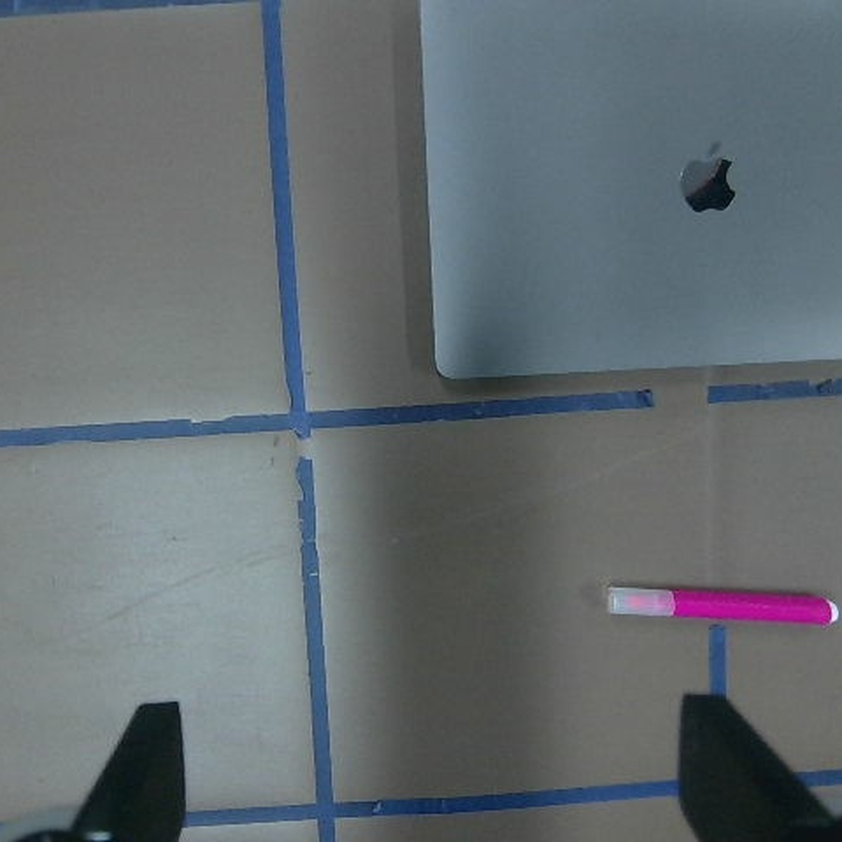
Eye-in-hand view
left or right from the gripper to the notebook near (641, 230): right
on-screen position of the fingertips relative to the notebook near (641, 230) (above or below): below
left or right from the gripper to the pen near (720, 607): right
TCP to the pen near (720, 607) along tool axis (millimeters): 305
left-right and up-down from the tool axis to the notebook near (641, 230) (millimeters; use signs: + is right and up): (142, 133)
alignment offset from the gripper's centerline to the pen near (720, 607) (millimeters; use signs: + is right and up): (196, -83)
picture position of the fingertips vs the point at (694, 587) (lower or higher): lower
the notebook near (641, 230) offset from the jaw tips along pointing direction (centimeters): 31
